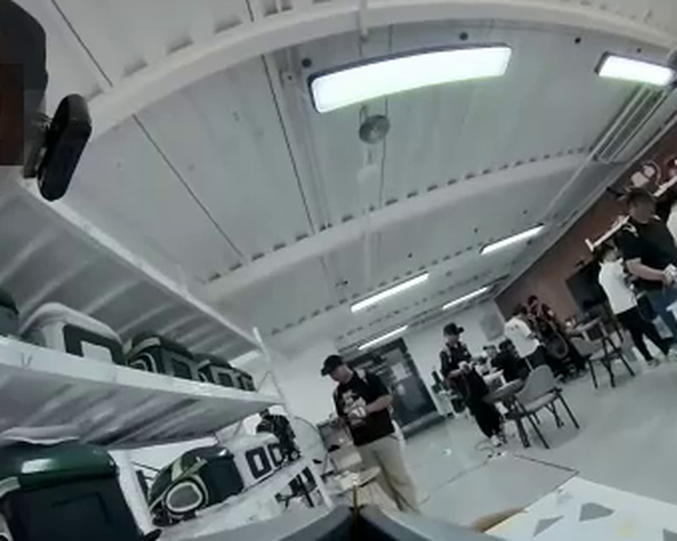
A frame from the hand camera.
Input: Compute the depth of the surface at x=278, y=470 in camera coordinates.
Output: It's 4.5ft away.
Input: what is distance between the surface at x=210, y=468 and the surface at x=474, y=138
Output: ~10.4ft
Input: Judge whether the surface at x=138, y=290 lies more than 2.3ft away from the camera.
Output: Yes
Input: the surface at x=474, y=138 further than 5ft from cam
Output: Yes
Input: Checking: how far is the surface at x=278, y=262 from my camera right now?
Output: 9.6ft from the camera.
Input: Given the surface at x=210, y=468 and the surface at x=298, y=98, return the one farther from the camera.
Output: My answer is the surface at x=298, y=98.
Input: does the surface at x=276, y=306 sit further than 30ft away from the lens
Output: No
